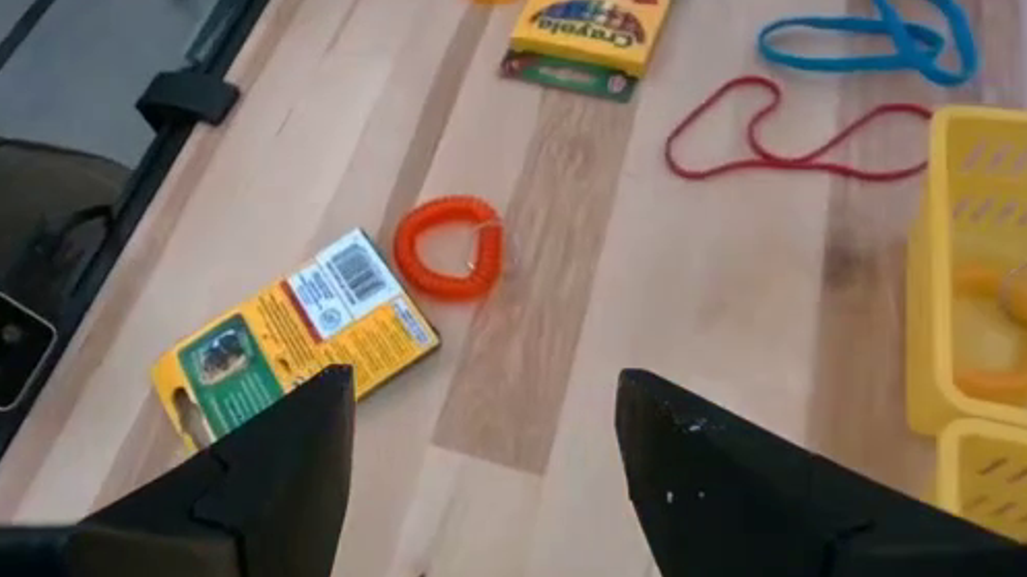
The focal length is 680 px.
Question: In a horizontally flipped copy of this image, which side of the orange coil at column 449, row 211 would the blue clip be on, left or right?
Answer: Left.

Question: Is the orange coil's center x pixel coordinate greater than the blue clip's?
Answer: No.

